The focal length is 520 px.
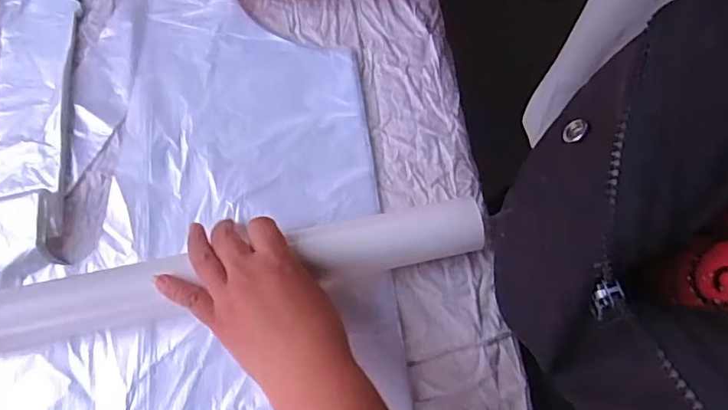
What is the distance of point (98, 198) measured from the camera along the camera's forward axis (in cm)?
41.4

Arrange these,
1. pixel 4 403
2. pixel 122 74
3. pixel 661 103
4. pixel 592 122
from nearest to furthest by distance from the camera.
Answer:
pixel 661 103 → pixel 592 122 → pixel 4 403 → pixel 122 74

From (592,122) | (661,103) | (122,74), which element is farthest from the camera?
(122,74)

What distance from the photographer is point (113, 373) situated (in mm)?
367

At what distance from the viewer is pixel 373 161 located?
418 millimetres

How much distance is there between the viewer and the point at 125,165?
1.362ft

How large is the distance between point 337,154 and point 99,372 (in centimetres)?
23.0

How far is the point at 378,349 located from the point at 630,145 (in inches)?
9.45

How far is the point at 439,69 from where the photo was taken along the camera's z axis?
0.45 m

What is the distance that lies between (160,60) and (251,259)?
22.0cm

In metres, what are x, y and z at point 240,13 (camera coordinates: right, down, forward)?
(-0.110, -0.171, 0.458)

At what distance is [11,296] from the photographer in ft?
1.17

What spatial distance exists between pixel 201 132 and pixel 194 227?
0.312 feet

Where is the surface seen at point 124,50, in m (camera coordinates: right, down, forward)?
(-0.211, -0.136, 0.452)

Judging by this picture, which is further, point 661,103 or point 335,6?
point 335,6

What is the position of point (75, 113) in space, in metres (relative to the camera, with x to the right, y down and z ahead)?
(-0.242, -0.078, 0.435)

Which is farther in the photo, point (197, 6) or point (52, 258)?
point (197, 6)

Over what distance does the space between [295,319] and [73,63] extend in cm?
31.9

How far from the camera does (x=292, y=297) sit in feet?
1.05

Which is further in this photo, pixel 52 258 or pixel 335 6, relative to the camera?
pixel 335 6

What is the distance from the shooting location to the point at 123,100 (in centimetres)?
44.1

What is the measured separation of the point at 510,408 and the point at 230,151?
281 mm

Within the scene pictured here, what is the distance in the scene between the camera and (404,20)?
0.46 metres
